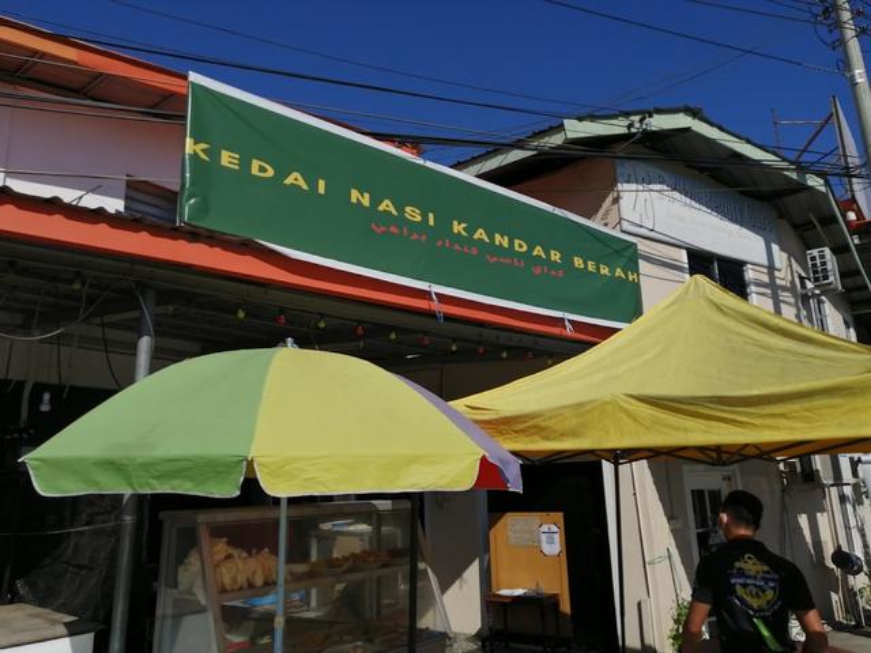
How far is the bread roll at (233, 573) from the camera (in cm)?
411.1
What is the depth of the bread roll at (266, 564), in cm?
429.3
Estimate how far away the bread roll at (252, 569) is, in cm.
422.7
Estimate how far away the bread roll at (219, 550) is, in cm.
414.1
